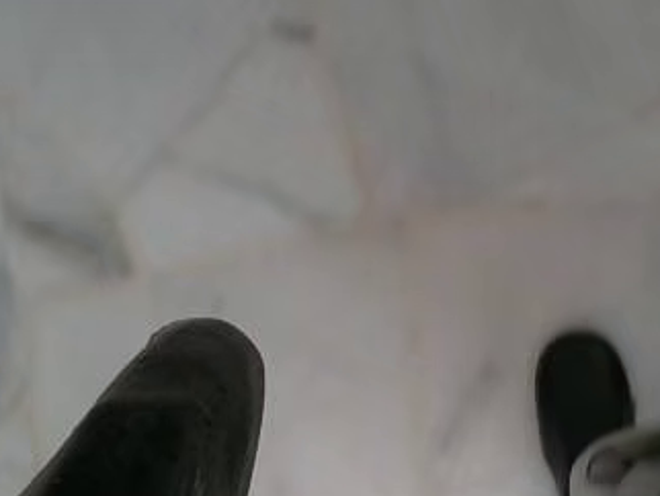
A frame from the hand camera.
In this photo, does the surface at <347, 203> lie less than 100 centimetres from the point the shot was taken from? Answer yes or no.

yes

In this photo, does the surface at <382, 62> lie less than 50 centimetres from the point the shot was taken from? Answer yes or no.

no

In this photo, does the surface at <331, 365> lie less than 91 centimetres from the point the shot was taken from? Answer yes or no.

yes

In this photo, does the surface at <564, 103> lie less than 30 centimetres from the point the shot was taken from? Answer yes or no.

no

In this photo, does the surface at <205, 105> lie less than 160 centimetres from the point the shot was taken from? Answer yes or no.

yes

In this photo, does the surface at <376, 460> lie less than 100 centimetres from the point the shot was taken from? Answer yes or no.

yes

